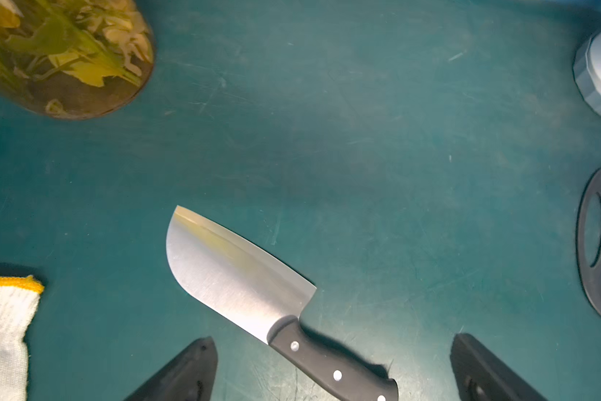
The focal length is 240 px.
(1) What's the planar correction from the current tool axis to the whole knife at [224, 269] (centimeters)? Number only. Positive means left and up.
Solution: [10.4, -7.4]
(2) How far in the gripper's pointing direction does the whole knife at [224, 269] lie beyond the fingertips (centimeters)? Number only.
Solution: 11.4
